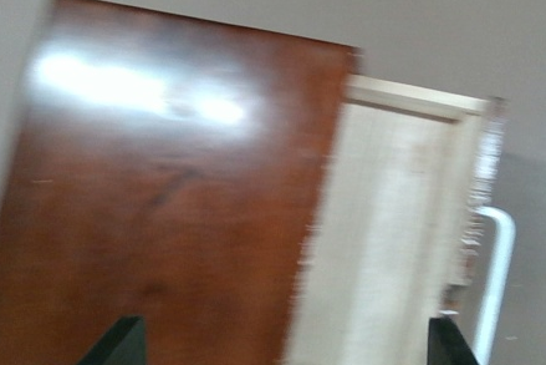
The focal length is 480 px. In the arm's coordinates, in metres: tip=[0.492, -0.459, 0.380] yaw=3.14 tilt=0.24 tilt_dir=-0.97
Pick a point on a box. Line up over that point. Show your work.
Box: at (152, 229)
Going straight down, the gripper lands at: (347, 263)
Error right in the image ≈ -0.138 m
Error up in the image ≈ 0.034 m
Image right, in the arm's axes = (cos(yaw), sin(yaw)) = (cos(3.14), sin(3.14)) = (-1.000, 0.002)
Image up, in the arm's axes = (-sin(yaw), cos(yaw)) = (-0.002, -1.000)
Move = error right × image right + error up × image up = -0.138 × (-1.000, 0.002) + 0.034 × (-0.002, -1.000) = (0.138, -0.034) m
New position = tip + move = (0.492, -0.459) + (0.138, -0.034) = (0.630, -0.493) m
Length of the move = √(0.138² + (-0.034)²) = 0.142 m
Already lined up (within 0.02 m)? 0.142 ≥ 0.02, so no
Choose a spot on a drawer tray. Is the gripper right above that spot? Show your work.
Drawer tray: at (393, 254)
Going straight down, the gripper lands at: (347, 263)
Error right in the image ≈ 0.040 m
Error up in the image ≈ 0.007 m
Image right, in the arm's axes = (cos(yaw), sin(yaw)) = (cos(3.14), sin(3.14)) = (-1.000, 0.002)
Image up, in the arm's axes = (-sin(yaw), cos(yaw)) = (-0.002, -1.000)
Move = error right × image right + error up × image up = 0.040 × (-1.000, 0.002) + 0.007 × (-0.002, -1.000) = (-0.040, -0.007) m
New position = tip + move = (0.492, -0.459) + (-0.040, -0.007) = (0.452, -0.466) m
Length of the move = √((-0.040)² + (-0.007)²) = 0.041 m
Lined up (within 0.02 m)? 0.041 ≥ 0.02, so no
